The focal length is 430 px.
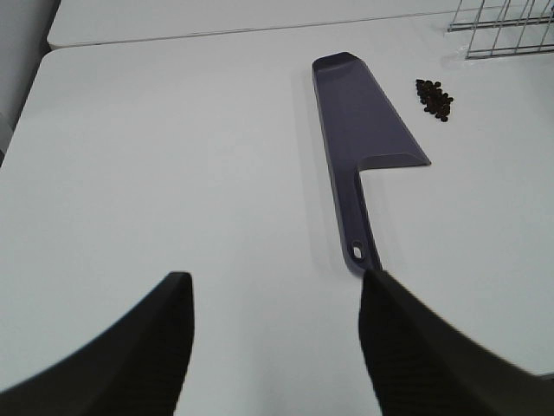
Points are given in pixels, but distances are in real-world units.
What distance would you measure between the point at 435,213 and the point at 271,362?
0.227 meters

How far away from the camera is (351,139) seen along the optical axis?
0.511 metres

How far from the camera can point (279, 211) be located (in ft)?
1.487

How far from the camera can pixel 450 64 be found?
601 millimetres

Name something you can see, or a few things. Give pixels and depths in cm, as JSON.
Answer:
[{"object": "beans", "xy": [436, 98], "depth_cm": 54.3}]

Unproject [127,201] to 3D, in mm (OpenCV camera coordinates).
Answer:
(-160, 13, 465)

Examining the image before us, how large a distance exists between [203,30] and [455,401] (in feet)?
2.199

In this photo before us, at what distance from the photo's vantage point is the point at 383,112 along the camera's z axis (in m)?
0.539

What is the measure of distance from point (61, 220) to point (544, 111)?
581 mm

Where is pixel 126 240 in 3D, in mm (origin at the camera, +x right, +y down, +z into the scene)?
(-150, 52, 433)

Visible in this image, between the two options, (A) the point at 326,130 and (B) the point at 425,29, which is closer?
(A) the point at 326,130

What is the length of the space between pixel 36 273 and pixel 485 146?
49.9cm

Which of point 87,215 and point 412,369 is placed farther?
point 87,215

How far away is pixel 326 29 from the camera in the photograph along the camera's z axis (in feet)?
2.178

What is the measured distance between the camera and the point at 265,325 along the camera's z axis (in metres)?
0.375

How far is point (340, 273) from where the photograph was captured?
1.333ft

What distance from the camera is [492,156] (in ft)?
1.623

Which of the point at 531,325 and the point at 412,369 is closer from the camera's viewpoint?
the point at 412,369
